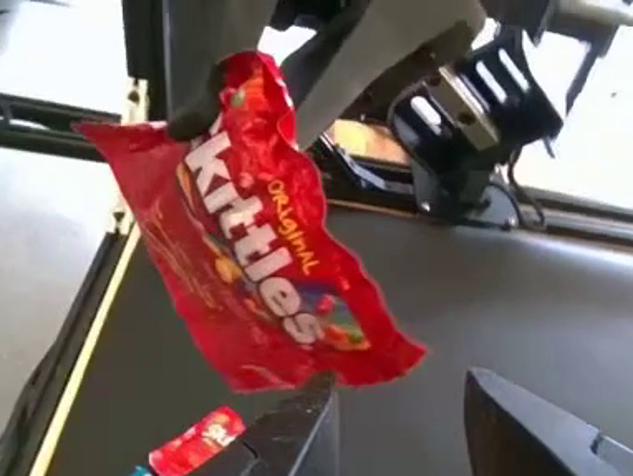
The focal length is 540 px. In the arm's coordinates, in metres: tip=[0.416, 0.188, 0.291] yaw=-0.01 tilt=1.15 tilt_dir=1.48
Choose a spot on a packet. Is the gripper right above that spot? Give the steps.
Packet: at (275, 297)
Where the gripper would land: (411, 392)
Gap right in the picture ≈ -0.029 m
Gap up in the picture ≈ 0.014 m
Picture right, in the arm's axes = (cos(yaw), sin(yaw)) = (cos(-0.01), sin(-0.01)) = (1.000, -0.010)
Picture up, in the arm's axes = (-sin(yaw), cos(yaw)) = (0.010, 1.000)
Move = gap right × picture right + gap up × picture up = -0.029 × (1.000, -0.010) + 0.014 × (0.010, 1.000) = (-0.029, 0.014) m
Target = tip + move = (0.416, 0.188) + (-0.029, 0.014) = (0.387, 0.202) m
Length of the move = √((-0.029)² + 0.014²) = 0.032 m
Lined up (within 0.02 m)? 0.032 ≥ 0.02, so no
